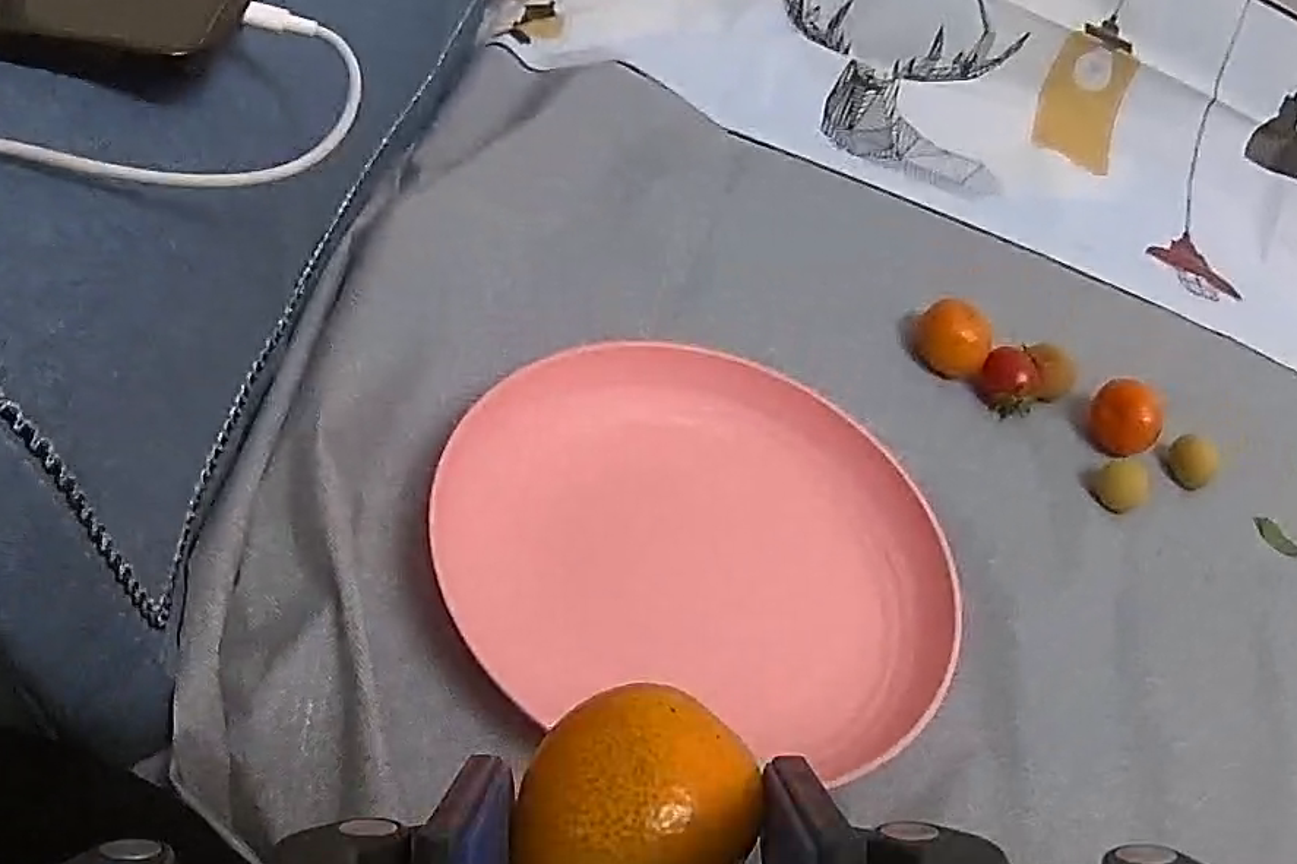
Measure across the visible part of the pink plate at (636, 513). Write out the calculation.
Real size: about 20.3 cm
Edges: (431, 497), (960, 605)
Size in the image = sqrt((960 - 431)^2 + (605 - 497)^2) = 540 px
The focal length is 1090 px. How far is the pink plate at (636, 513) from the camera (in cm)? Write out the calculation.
Depth = focal length * real size / size in the image = 1090 * 20.3 / 540 = 41.0 cm
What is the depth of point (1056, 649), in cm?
43.8
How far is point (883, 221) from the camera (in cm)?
60.5
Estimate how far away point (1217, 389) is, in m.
0.60
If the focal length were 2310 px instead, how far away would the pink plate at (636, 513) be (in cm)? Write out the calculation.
Depth = focal length * real size / size in the image = 2310 * 20.3 / 540 = 86.8 cm
